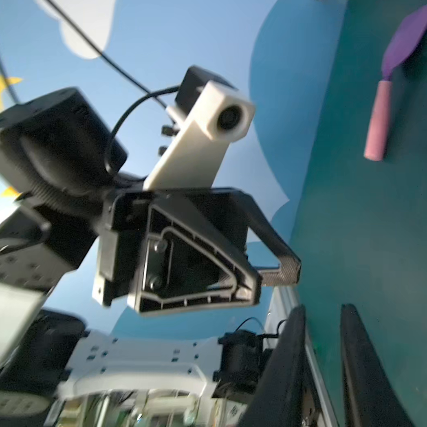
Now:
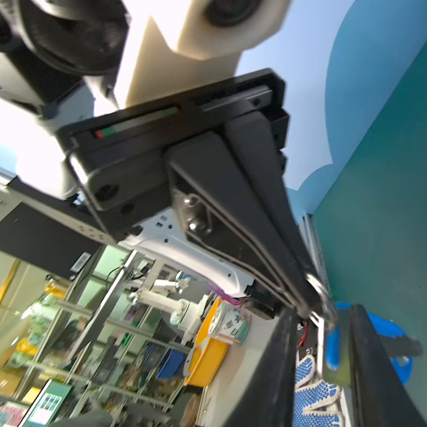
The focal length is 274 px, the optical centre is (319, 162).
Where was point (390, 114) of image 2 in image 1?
[323, 136]
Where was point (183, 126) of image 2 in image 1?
moved
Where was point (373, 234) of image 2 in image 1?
[333, 269]
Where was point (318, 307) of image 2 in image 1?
moved
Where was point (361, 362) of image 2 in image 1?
on the gripper
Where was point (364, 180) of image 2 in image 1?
[316, 211]
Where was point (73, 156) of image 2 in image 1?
moved
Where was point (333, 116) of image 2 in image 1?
[273, 155]
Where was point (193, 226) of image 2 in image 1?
moved
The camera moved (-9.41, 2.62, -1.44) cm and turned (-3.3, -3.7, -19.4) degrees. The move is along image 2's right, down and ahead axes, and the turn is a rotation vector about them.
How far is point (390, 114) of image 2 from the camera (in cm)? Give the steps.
Same point in image 1: (323, 136)
Lens distortion: small
With the camera's turn undone = (323, 136) rotated by (3.3, 3.7, 19.4) degrees = (352, 126)
Disparity in x = 352 − 390 = -38 px
Pixels from centre = 352 − 319 = 33 px
Depth = (focal length × move right − pixels from centre × move ahead) / disparity = (274 × (-9.41) − 33 × (-1.44)) / (-38) = (-2578.34 − (-47.52)) / (-38) = -2530.82 / (-38) = 66.6 cm
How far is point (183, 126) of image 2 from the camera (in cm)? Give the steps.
Same point in image 1: it moved, so can't triangulate
Depth ≈ 10.9 cm
